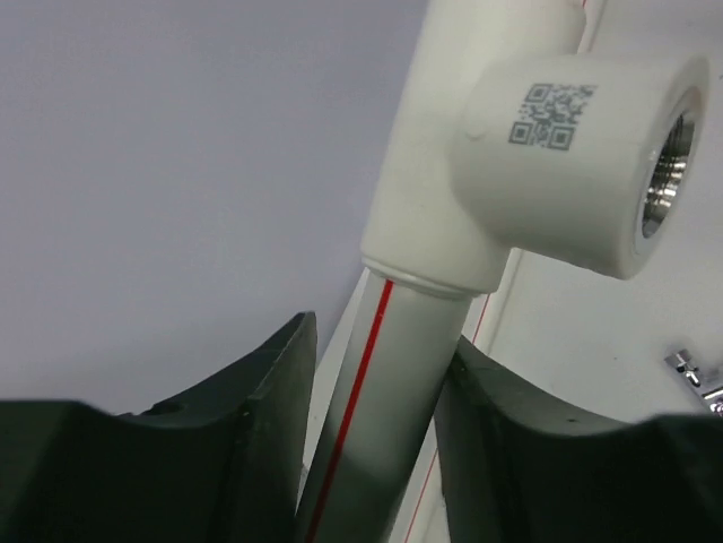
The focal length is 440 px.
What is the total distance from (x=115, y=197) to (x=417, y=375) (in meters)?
0.436

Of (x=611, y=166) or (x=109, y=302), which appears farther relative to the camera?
(x=109, y=302)

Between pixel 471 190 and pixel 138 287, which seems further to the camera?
pixel 138 287

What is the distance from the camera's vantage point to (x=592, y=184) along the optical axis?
0.073m

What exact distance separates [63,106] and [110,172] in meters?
0.067

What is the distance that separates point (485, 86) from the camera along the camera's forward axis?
0.287 ft

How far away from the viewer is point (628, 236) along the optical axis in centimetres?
7.6

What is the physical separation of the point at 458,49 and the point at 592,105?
31 millimetres

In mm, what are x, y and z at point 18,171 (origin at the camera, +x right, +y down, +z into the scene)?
(-305, -88, 382)

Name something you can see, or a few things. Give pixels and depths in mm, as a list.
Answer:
- round socket (588, 158): 73 mm
- white pipe (395, 373): 103 mm

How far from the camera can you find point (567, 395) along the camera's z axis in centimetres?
43.8

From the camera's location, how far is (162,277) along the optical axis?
0.505 metres

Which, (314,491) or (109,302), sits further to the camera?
(109,302)

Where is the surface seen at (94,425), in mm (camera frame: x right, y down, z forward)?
(-25, 14, 39)

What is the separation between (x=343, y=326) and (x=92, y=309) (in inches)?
13.51

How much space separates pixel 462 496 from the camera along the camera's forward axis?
0.093 meters

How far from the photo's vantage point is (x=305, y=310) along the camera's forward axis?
660 mm

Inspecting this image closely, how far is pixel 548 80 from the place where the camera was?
81mm
